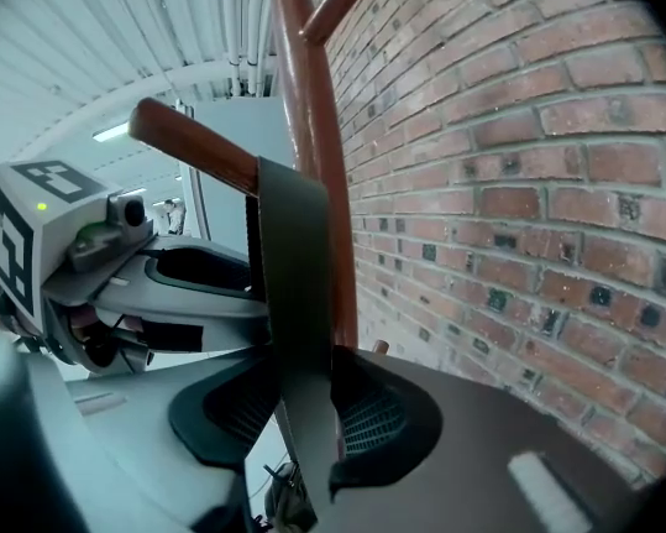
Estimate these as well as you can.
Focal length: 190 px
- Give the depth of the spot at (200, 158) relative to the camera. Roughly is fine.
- 6 cm
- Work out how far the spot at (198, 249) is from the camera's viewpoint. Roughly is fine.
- 12 cm
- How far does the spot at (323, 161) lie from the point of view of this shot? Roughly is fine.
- 10 cm
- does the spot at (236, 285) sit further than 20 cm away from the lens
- no
